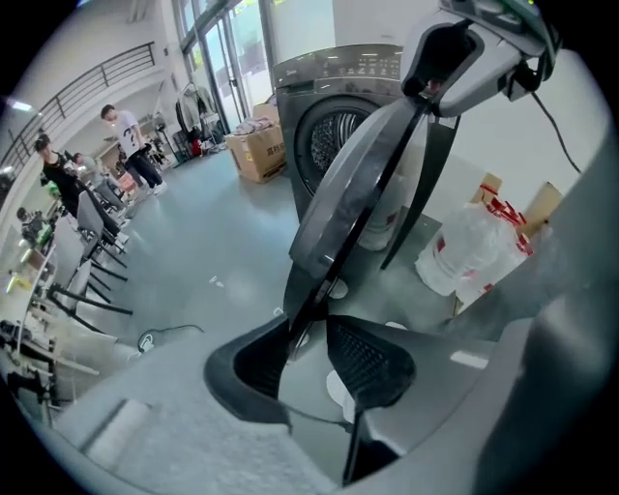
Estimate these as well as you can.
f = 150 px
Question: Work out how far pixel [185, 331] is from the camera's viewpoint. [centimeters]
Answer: About 58.4 centimeters.

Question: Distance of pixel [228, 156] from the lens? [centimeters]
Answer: About 202.9 centimeters.

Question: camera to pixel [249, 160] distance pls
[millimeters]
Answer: About 1168 millimeters.

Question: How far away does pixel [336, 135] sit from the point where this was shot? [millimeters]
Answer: About 440 millimeters.

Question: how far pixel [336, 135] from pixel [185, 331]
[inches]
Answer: About 45.1 inches.

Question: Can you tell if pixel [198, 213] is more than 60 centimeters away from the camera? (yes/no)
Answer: Yes.

